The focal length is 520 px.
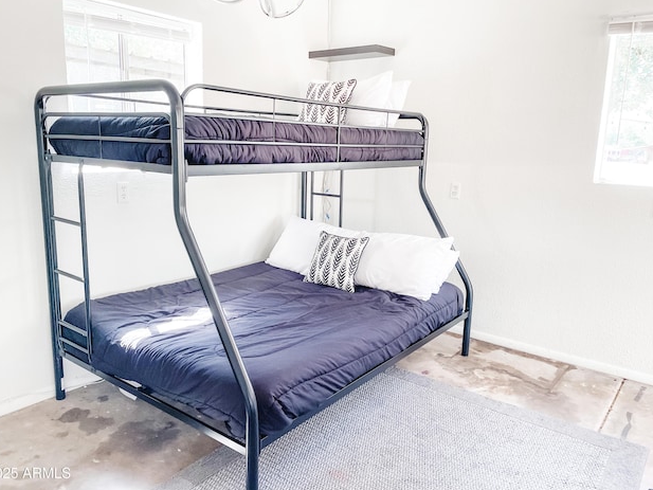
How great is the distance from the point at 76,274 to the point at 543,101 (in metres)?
2.62

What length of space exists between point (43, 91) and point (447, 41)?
7.46ft

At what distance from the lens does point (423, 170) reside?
3057mm

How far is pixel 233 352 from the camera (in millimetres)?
1658

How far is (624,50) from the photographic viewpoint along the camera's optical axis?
267 cm

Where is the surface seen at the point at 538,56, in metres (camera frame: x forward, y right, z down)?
(2.91, 1.17, -1.04)

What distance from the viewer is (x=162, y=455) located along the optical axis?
6.65 ft

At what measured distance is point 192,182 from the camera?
296 cm

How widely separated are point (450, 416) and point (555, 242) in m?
1.24

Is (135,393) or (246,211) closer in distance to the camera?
(135,393)

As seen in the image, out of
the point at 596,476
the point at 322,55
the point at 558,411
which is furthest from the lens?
the point at 322,55

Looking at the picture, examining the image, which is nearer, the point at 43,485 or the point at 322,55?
the point at 43,485

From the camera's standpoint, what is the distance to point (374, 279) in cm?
289

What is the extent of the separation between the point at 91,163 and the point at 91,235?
0.62 metres

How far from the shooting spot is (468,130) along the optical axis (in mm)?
3204

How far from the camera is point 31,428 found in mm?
2195

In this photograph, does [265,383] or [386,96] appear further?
[386,96]

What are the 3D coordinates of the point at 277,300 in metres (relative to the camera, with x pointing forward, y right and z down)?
(2.68, -0.25, 0.28)

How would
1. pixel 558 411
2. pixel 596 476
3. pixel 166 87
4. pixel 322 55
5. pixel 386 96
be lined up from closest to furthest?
pixel 166 87
pixel 596 476
pixel 558 411
pixel 386 96
pixel 322 55

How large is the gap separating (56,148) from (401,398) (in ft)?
6.25

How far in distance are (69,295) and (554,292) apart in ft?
8.49

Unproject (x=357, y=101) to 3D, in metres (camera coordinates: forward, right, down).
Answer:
(2.95, 0.17, -0.81)

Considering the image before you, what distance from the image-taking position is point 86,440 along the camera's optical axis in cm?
211
